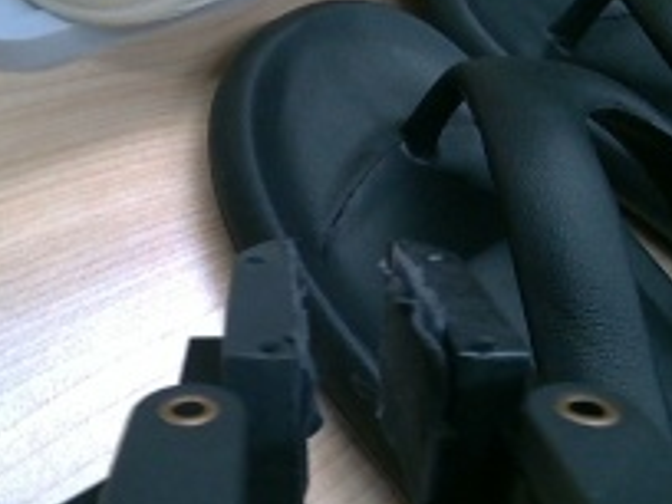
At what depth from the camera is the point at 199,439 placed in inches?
2.68

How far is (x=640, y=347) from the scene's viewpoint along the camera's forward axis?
15.8 centimetres

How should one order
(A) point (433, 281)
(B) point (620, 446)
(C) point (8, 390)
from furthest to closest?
1. (C) point (8, 390)
2. (A) point (433, 281)
3. (B) point (620, 446)

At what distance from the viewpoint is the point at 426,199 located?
0.696 feet

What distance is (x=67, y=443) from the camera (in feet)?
0.51

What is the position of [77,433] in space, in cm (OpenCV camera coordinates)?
(-5.9, 4.2, 15.7)

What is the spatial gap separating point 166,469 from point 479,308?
4.3 centimetres

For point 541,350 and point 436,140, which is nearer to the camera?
point 541,350

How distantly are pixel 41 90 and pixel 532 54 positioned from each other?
15.9 centimetres

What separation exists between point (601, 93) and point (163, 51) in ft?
0.42

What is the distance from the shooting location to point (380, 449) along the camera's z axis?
0.17 metres

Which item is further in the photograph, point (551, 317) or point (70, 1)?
point (70, 1)

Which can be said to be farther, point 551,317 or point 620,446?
point 551,317

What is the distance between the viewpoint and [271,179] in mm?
187

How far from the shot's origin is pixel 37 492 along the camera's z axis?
0.15m

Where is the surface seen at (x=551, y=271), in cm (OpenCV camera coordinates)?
(4.7, 0.5, 16.2)

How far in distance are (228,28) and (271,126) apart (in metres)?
0.06

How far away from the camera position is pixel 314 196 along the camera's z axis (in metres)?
0.19

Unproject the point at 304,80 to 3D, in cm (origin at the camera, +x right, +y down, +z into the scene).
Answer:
(-1.0, -4.9, 20.9)

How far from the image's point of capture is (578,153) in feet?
0.57

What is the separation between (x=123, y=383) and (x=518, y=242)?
98mm

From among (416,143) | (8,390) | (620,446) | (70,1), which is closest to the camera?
(620,446)
